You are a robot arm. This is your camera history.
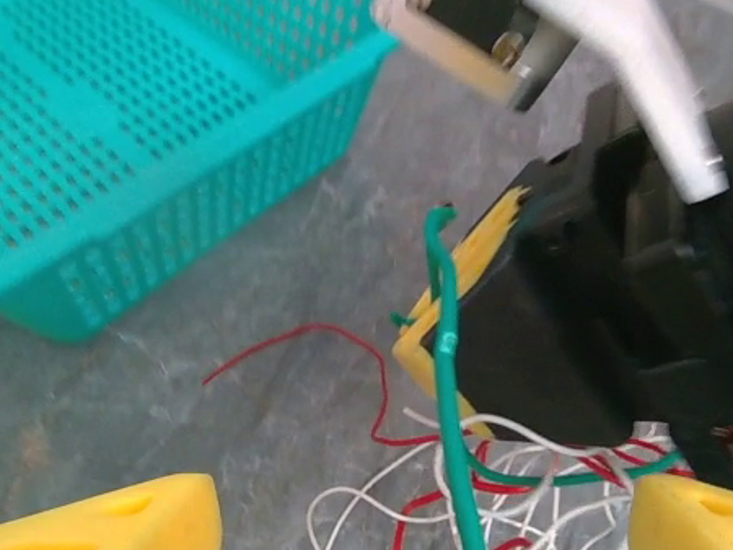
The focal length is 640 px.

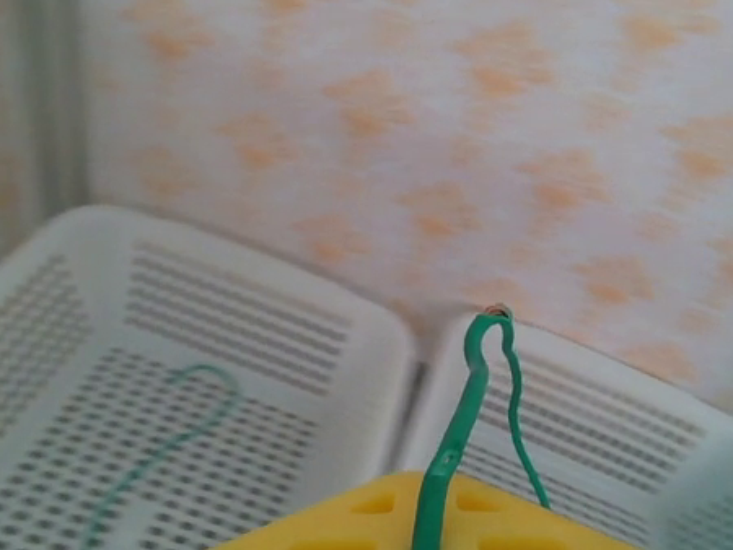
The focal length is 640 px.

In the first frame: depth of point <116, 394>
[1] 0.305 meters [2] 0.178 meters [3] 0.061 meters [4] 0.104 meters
[1]
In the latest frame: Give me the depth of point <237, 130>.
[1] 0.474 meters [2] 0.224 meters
[1]
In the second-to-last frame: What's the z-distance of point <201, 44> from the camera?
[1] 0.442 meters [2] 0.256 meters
[1]
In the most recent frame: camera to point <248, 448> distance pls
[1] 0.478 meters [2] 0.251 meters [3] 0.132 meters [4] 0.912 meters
[1]
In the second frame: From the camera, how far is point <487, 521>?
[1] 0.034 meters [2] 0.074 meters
[2]
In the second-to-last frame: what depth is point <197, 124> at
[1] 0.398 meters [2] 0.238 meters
[1]
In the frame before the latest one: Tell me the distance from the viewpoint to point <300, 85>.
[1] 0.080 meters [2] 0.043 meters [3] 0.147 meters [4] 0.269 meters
[4]
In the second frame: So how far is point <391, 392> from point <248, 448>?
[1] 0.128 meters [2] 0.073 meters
[1]
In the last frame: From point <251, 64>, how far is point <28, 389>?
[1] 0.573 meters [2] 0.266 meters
[2]
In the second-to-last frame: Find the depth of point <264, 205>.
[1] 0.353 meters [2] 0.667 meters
[1]
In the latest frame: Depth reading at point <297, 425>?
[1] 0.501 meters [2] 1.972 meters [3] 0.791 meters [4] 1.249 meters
[1]
